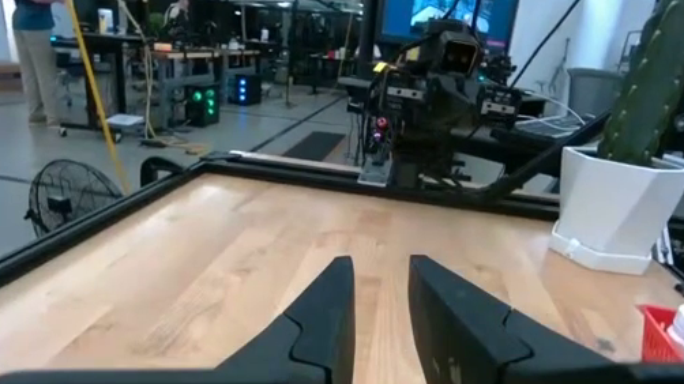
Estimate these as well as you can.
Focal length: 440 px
### distance left right from fingers to the red basket at x=658, y=350? Round it. Use a full sentence.
The TCP must translate sideways to align with the red basket at x=658, y=350, by 0.25 metres right.

